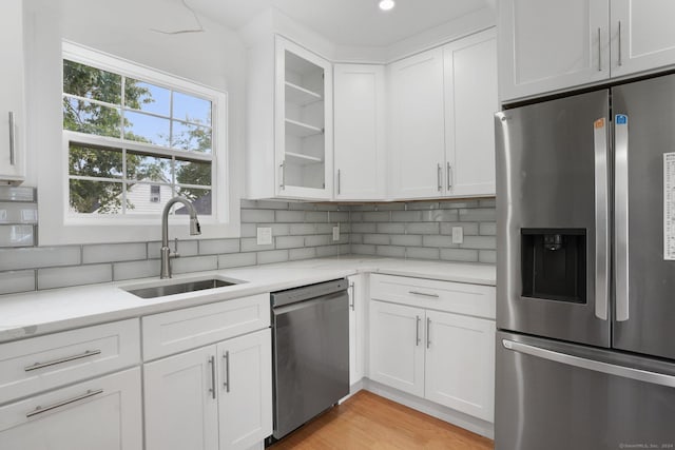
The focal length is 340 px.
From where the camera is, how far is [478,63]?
2.16 m

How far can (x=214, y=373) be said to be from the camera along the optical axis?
1.54 m

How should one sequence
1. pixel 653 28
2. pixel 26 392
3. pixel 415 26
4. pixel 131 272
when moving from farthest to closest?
1. pixel 415 26
2. pixel 131 272
3. pixel 653 28
4. pixel 26 392

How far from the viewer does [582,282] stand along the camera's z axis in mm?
1414

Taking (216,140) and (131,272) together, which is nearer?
(131,272)

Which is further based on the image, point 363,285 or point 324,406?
point 363,285

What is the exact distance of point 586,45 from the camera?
1.42m

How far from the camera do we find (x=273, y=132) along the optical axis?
7.31ft

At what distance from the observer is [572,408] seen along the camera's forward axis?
4.66 feet

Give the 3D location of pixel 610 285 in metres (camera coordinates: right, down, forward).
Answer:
(1.07, 0.24, 1.33)

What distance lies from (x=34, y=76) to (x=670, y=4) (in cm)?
265

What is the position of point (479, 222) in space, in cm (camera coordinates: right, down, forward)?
(106, -2, 251)

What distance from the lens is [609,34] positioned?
4.50 ft

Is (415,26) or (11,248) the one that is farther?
(415,26)

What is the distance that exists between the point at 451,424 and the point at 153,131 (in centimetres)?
256

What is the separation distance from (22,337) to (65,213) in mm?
867

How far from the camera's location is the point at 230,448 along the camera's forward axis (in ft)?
5.24

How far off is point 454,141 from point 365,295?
1.22 m

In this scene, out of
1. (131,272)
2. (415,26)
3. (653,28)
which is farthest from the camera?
(415,26)

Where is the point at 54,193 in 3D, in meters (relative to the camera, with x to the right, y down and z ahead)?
(-1.35, -0.15, 1.61)

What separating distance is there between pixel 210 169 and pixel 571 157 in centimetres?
206

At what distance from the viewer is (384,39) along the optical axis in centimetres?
249

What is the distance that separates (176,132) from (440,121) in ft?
5.74
